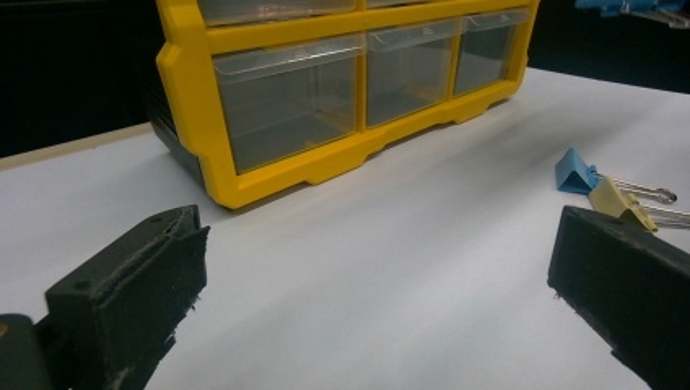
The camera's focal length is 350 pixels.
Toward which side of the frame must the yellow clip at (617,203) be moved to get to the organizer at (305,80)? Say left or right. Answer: Left
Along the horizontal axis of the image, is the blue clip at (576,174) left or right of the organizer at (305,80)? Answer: Right
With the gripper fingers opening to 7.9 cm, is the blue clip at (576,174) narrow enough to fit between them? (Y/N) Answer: Y
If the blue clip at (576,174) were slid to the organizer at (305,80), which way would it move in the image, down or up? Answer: Up
